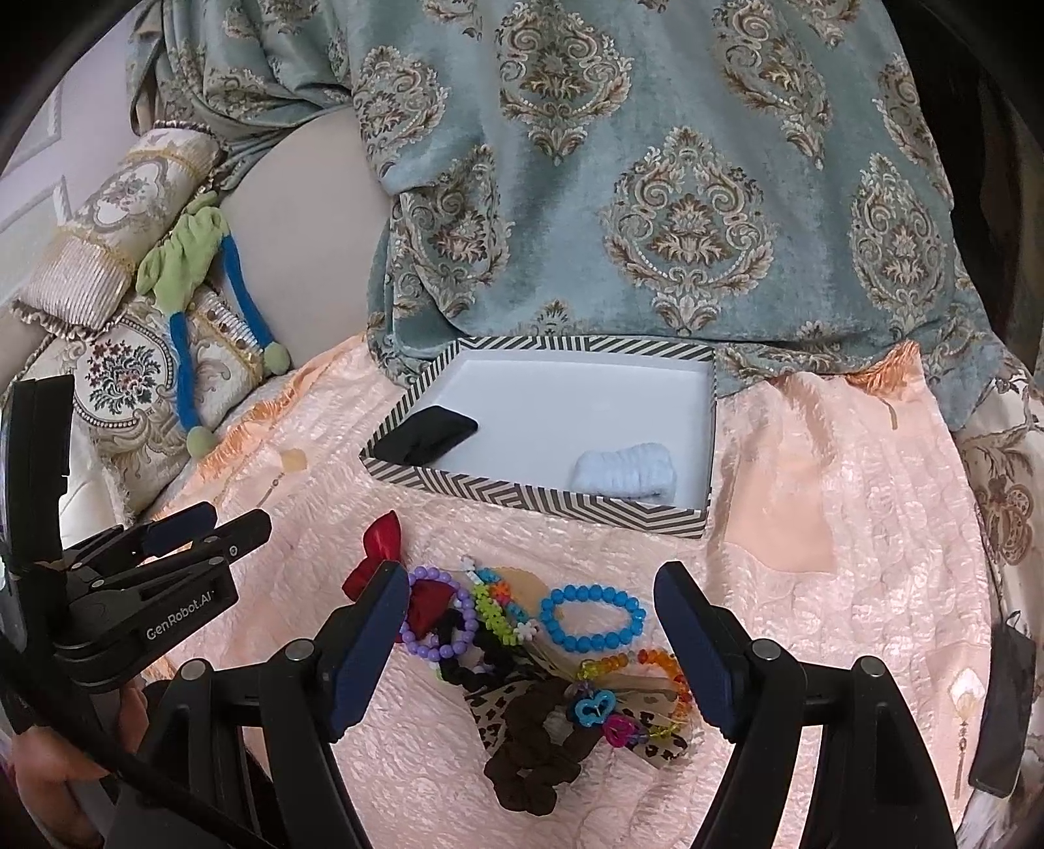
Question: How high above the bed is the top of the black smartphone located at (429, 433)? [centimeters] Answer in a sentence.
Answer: Measured up from the bed, the highest point of the black smartphone located at (429, 433) is at 4.6 cm.

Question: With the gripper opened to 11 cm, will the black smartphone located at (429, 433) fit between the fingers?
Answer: yes

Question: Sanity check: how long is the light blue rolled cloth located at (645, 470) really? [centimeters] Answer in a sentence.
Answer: The longest side of the light blue rolled cloth located at (645, 470) is approximately 7.9 cm.

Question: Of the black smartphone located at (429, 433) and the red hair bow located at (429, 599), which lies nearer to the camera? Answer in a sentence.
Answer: The black smartphone located at (429, 433) and the red hair bow located at (429, 599) differ in depth, and the closer of them is the red hair bow.

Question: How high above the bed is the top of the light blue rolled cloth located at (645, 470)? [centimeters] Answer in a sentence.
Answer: Measured up from the bed, the highest point of the light blue rolled cloth located at (645, 470) is at 3.3 cm.

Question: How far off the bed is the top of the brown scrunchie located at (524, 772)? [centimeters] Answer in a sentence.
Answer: The top of the brown scrunchie located at (524, 772) is 2.6 cm above the bed.

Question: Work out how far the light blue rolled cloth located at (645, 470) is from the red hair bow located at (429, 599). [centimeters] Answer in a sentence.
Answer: The actual distance between the light blue rolled cloth located at (645, 470) and the red hair bow located at (429, 599) is close to 18.5 cm.

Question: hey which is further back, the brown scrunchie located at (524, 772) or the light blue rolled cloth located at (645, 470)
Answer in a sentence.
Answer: Ranking the brown scrunchie located at (524, 772) and the light blue rolled cloth located at (645, 470) by depth, the farther comes out as the light blue rolled cloth.

